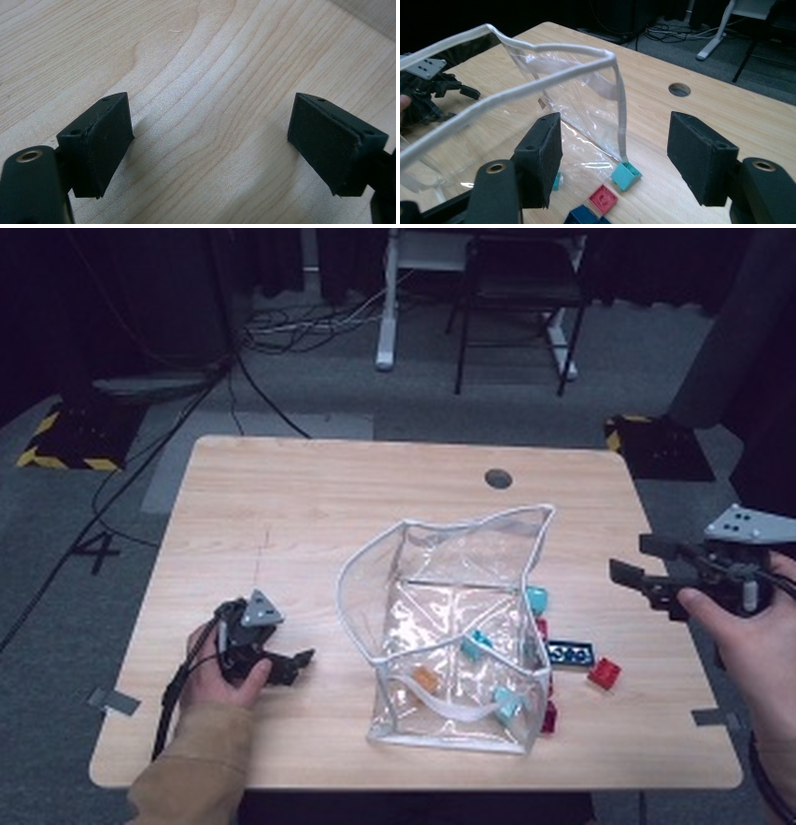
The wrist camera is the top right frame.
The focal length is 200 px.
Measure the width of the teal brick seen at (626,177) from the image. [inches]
1.6 in

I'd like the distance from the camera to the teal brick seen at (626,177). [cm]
30.1 cm

